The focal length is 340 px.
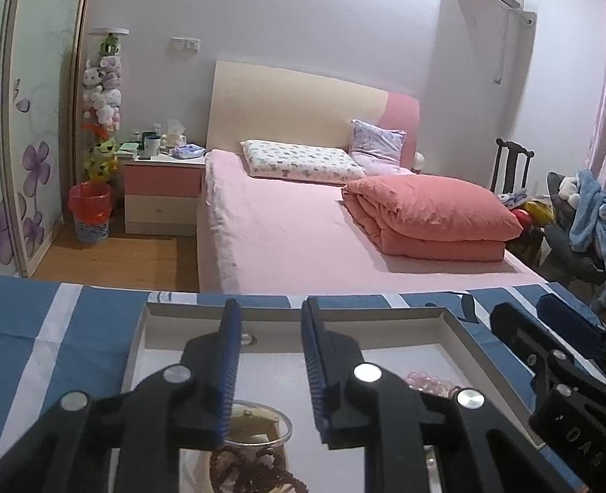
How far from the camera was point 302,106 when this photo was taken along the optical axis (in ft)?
6.678

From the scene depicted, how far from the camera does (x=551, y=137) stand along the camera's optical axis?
7.111 ft

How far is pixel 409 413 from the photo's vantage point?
0.219 ft

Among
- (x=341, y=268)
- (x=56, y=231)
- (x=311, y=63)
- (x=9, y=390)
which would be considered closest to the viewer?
(x=9, y=390)

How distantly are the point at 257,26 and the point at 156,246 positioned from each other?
4.800 ft

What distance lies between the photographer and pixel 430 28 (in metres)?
2.069

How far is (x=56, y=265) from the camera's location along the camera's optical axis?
4.554 ft

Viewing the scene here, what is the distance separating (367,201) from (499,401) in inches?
48.03

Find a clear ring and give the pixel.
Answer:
(273, 420)

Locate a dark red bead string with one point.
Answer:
[256,473]

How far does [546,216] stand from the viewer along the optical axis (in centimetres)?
189.0

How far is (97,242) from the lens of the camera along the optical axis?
5.427ft

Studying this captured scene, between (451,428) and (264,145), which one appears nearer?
(451,428)

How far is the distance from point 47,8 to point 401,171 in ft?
7.433

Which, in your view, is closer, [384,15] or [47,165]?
[47,165]

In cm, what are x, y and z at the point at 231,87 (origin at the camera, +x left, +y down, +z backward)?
(42.0, -95.2, -186.6)

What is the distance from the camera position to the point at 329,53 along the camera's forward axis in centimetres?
198.5

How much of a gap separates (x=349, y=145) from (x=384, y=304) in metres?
1.965

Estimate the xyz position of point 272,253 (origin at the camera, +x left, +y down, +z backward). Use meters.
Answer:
(0.097, 0.023, -1.109)
